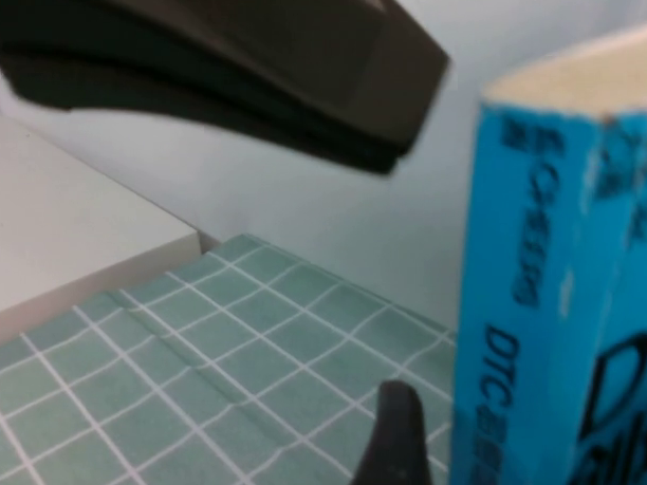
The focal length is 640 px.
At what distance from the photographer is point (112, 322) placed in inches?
18.52

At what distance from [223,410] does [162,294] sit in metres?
0.149

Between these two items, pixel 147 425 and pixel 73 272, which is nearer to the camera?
pixel 147 425

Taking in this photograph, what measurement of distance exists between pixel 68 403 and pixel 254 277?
168mm

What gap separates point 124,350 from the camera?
1.449 feet

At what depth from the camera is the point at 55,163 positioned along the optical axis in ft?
2.550

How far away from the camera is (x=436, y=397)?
0.380 metres

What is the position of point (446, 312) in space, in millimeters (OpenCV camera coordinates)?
(83, 47, 433)

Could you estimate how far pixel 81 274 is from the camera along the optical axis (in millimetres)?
549

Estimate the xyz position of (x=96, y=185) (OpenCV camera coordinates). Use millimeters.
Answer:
(-252, -64, 710)

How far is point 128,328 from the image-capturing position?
46.4cm

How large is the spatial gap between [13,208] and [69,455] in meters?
0.395

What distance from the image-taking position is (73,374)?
423 millimetres

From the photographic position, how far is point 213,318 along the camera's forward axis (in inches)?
18.42

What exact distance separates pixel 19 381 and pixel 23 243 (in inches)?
8.73

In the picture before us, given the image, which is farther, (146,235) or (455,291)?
(146,235)

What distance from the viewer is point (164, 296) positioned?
49.9 centimetres

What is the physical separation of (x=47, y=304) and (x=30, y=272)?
49 mm

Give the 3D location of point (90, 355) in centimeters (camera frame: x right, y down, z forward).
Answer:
(-16.0, 7.8, 43.9)

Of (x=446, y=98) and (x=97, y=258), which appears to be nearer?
(x=446, y=98)

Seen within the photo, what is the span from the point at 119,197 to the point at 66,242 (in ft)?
0.316
